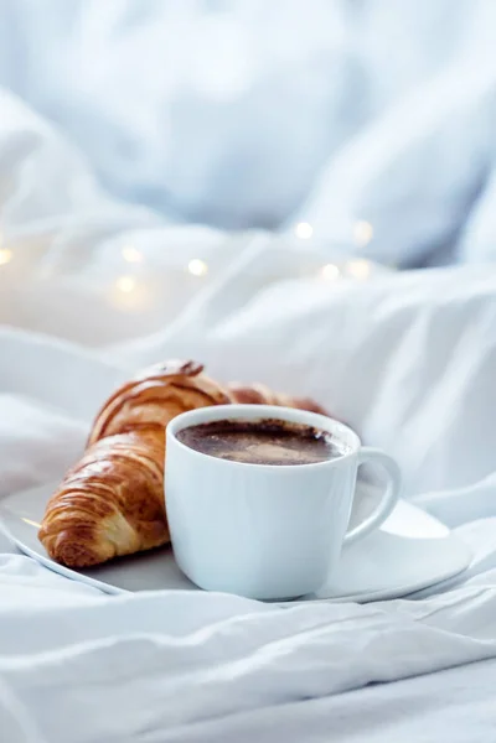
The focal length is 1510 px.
### The cup handle width?
about 24 mm

### width of the white ceramic cup?
about 100 mm

### How big is the cup rim along its longest side?
about 89 mm

